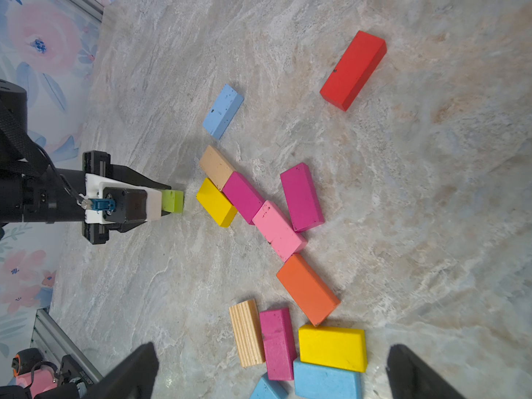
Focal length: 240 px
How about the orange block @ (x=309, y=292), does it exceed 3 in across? No
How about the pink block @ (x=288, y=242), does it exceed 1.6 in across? No
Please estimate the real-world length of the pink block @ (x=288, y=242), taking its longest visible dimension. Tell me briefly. Around 2.4 in long.
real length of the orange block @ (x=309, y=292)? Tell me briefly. Best guess, 2.4 in.
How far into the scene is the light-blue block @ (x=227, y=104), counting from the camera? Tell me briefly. Depth: 12.5 in.
